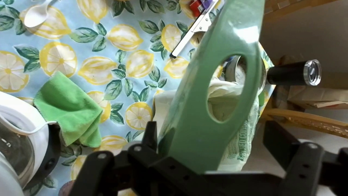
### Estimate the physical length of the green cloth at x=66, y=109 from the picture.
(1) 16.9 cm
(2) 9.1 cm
(1) 16.9 cm

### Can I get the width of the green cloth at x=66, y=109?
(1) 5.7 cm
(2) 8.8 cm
(2) 8.8 cm

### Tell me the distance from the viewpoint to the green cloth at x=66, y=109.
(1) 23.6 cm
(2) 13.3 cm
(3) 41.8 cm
(3) 41.8 cm

